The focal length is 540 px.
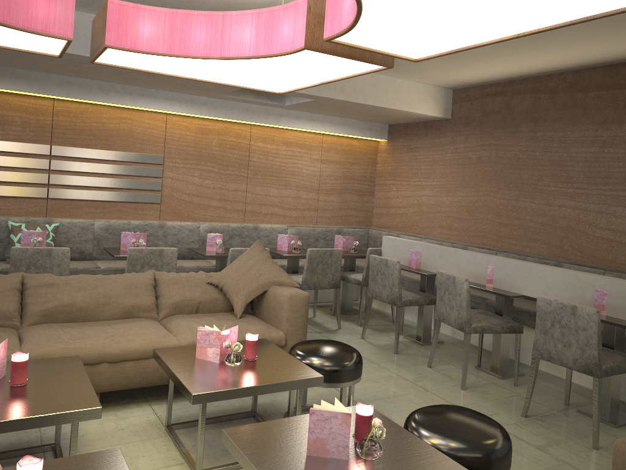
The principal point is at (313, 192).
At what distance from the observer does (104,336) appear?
3.05 metres

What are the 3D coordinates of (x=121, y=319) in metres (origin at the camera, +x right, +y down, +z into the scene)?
(-1.21, 0.80, 3.41)

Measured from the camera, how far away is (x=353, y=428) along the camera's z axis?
208 cm

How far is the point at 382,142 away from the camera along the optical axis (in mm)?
7010

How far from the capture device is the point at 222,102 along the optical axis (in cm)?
578

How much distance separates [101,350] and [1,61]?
292cm

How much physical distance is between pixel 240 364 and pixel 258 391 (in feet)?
0.86

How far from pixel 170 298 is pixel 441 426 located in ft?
6.82

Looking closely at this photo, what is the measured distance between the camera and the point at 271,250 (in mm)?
5394

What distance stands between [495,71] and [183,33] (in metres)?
3.37

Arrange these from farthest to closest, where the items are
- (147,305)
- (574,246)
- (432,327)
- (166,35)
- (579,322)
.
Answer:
1. (432,327)
2. (574,246)
3. (147,305)
4. (579,322)
5. (166,35)

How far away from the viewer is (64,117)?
17.0 feet

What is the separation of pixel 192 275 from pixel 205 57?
1731 mm

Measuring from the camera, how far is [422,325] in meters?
4.85

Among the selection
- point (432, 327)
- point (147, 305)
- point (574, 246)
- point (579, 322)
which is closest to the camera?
point (579, 322)

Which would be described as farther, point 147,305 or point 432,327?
point 432,327

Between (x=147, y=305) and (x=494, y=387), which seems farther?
(x=494, y=387)

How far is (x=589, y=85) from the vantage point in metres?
4.60

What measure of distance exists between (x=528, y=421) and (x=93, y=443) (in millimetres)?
2466

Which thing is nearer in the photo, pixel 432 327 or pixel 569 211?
pixel 569 211

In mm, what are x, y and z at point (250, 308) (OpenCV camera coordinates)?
(-449, 828, 3871)

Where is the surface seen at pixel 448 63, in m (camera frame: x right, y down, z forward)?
(1.21, -1.15, 4.83)

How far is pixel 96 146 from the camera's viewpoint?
17.5ft
